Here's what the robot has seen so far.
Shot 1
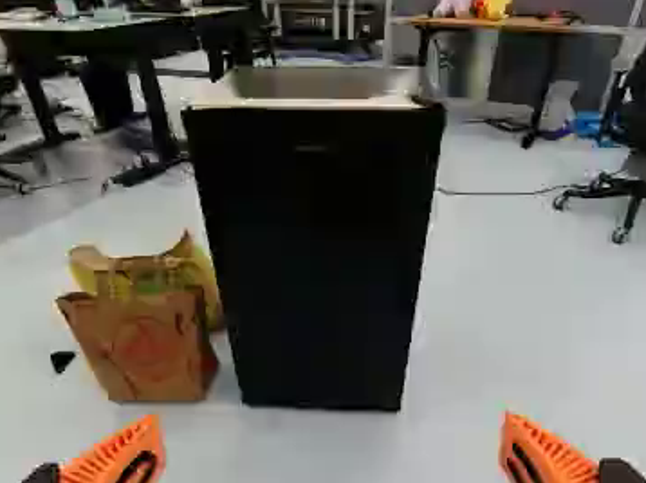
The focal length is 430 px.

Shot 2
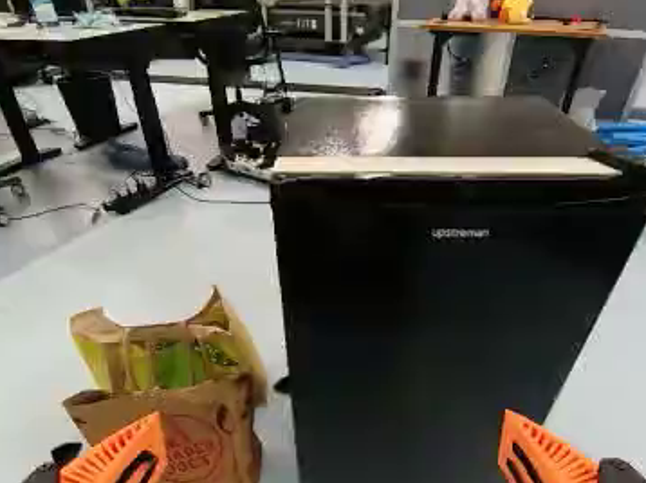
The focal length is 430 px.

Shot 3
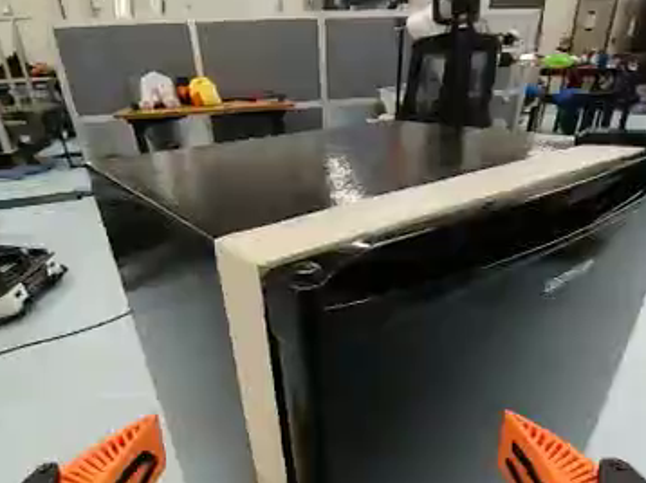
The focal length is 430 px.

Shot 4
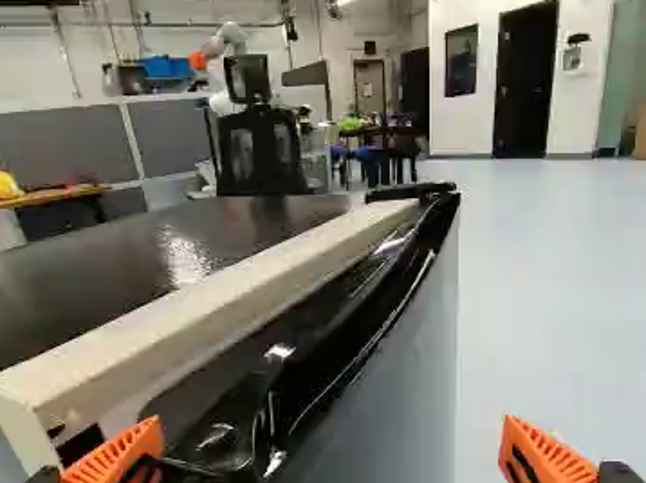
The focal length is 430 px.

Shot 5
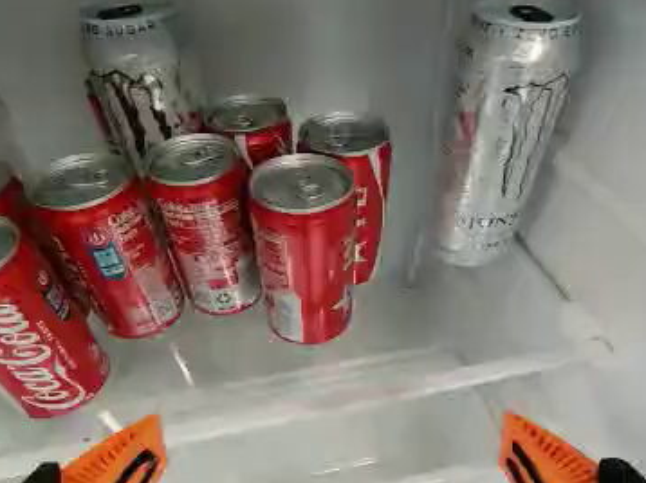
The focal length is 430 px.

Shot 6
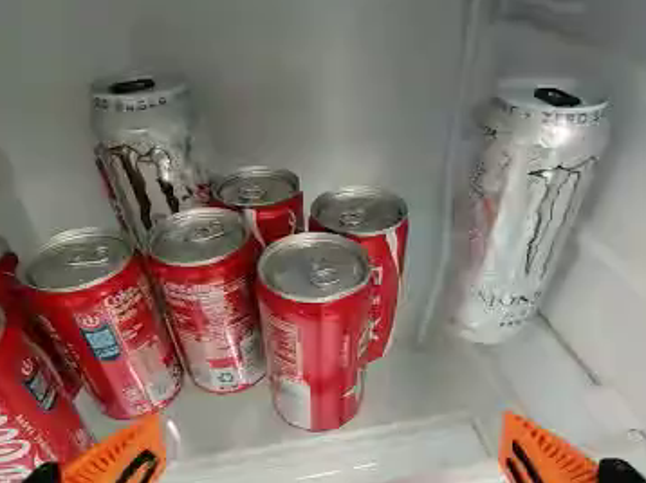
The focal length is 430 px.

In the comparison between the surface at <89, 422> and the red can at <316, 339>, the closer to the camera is the red can at <316, 339>.
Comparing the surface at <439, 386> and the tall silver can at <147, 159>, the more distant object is the surface at <439, 386>.
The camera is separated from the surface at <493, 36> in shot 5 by 0.24 m.
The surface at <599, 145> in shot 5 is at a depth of 0.26 m.
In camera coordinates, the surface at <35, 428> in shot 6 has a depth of 0.18 m.
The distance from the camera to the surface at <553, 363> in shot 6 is 0.28 m.
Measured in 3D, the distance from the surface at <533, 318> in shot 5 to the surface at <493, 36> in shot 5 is 0.19 m.
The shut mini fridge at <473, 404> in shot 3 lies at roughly 0.28 m from the camera.
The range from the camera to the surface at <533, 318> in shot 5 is 0.31 m.
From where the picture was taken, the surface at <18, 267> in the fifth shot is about 0.19 m away.
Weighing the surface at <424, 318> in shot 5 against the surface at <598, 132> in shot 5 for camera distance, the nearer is the surface at <598, 132> in shot 5.
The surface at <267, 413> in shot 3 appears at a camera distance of 0.24 m.
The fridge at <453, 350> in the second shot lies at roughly 0.63 m from the camera.
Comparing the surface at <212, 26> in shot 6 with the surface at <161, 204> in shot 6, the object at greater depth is the surface at <212, 26> in shot 6.
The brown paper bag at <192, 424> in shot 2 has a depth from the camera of 0.84 m.
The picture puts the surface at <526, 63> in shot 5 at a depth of 0.24 m.
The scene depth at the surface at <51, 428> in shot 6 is 0.19 m.
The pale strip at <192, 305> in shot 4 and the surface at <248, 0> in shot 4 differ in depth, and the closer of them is the pale strip at <192, 305> in shot 4.
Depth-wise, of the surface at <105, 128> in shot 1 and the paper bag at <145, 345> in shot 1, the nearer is the paper bag at <145, 345> in shot 1.
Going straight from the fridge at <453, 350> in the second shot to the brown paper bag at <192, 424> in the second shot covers 0.56 m.
